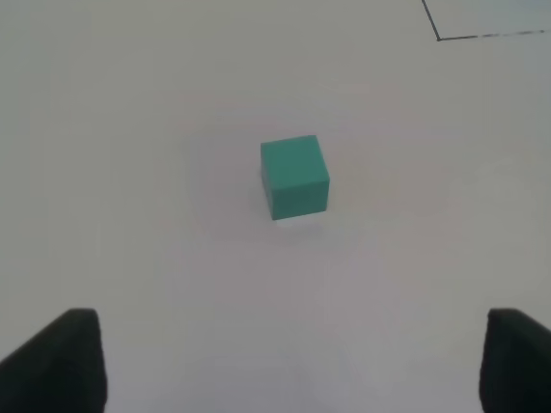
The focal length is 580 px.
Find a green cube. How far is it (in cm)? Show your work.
Pixel: (295, 178)
Edge pixels: (288, 139), (302, 215)
Size in pixels = sqrt((302 - 288)^2 + (215 - 139)^2) = 77 px
Real size ≈ 5.4 cm
Distance from the camera = focal length * real size / size in pixels = 580 * 5.4 / 77 = 40.7 cm
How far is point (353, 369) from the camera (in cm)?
34.6
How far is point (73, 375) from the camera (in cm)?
10.5
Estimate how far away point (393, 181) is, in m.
0.43
